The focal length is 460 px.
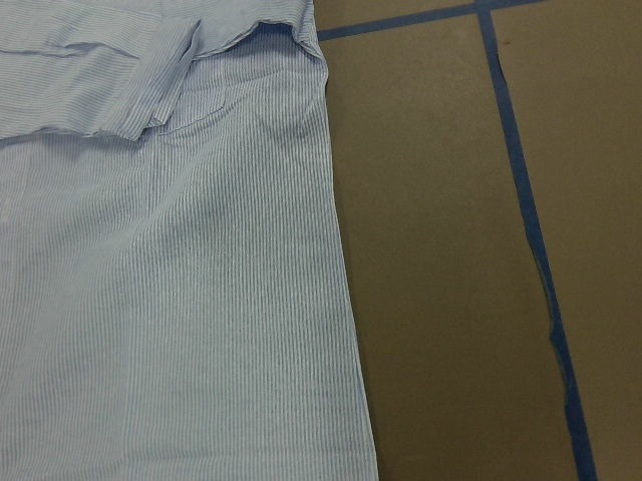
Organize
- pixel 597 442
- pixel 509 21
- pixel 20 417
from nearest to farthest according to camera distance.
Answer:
pixel 597 442
pixel 20 417
pixel 509 21

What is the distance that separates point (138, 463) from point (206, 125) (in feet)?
0.801

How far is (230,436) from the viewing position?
293 millimetres

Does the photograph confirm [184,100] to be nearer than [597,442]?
No

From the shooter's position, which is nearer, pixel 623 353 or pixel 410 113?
pixel 623 353

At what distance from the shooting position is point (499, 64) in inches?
13.46

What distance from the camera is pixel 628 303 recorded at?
0.279 metres

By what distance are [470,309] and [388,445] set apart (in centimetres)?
9.7

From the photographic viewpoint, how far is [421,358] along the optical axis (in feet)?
0.949

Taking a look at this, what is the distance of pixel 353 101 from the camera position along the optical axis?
0.352m

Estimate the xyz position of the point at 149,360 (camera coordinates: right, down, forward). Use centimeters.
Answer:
(-11.7, 8.3, 31.6)

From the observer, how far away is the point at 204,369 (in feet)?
1.007

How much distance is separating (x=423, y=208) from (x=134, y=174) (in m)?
0.219

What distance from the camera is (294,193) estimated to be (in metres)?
0.336

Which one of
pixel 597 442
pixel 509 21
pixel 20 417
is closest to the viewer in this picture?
pixel 597 442

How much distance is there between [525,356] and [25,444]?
1.077ft

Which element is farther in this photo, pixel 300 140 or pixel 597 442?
pixel 300 140

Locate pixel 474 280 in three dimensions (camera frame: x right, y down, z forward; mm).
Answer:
(98, 26, 298)

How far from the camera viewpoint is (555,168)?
0.311 m

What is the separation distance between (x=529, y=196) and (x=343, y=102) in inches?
5.91

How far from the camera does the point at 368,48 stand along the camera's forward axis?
1.196ft

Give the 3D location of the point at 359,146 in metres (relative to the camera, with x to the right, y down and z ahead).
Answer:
(0.027, -0.068, 0.340)

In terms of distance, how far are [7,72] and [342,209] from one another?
1.080 ft
